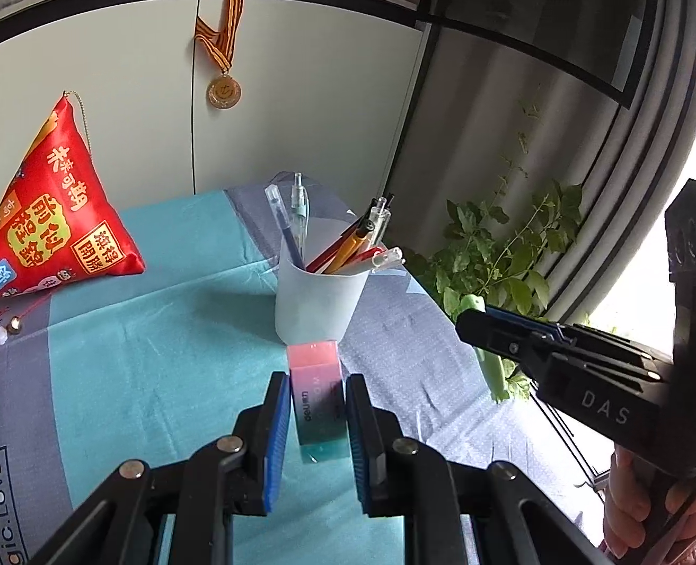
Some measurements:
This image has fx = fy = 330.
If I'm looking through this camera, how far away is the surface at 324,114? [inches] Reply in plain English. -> Seen from the camera, the surface at 324,114 lies at a depth of 25.7 in.
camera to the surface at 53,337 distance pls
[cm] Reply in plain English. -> The camera sees the surface at 53,337 at a depth of 20.9 cm.
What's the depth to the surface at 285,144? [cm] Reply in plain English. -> The depth of the surface at 285,144 is 65.8 cm.
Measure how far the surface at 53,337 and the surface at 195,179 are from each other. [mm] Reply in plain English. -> The surface at 53,337 and the surface at 195,179 sit about 464 mm from each other.
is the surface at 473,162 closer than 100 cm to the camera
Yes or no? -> yes
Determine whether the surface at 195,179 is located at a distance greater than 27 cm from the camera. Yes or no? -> yes
